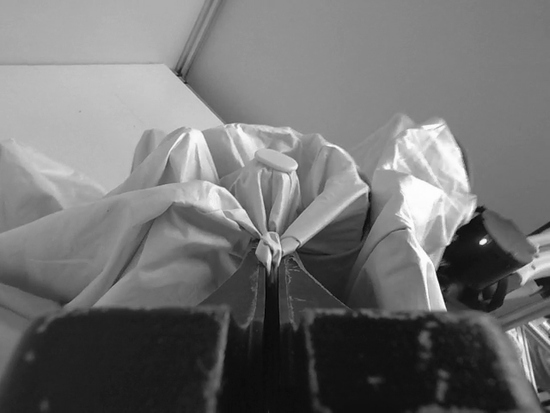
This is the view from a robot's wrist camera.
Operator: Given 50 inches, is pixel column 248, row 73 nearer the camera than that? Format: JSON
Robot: {"result": true}
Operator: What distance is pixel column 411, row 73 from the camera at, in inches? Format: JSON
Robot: {"result_in": 28}
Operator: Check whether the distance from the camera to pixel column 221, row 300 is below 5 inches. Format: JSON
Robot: {"result": true}
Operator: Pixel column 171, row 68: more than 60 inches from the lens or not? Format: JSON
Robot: {"result": false}
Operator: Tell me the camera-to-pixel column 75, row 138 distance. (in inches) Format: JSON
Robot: {"result_in": 22}
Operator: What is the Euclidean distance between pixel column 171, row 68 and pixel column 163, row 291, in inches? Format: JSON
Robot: {"result_in": 37}
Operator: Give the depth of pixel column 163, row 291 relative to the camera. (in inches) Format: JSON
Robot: {"result_in": 5}
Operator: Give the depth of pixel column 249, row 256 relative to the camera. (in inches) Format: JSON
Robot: {"result_in": 5}
